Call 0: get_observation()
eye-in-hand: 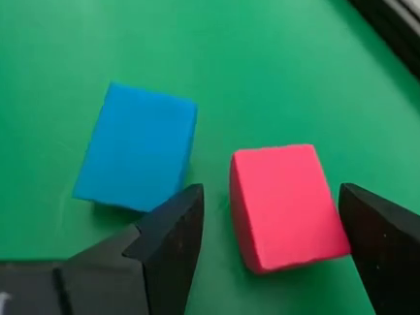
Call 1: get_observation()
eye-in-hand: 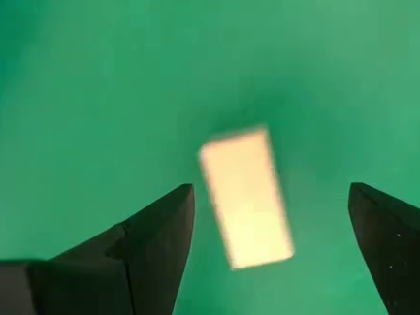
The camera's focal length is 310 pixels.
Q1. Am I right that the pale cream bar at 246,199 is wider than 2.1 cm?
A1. yes

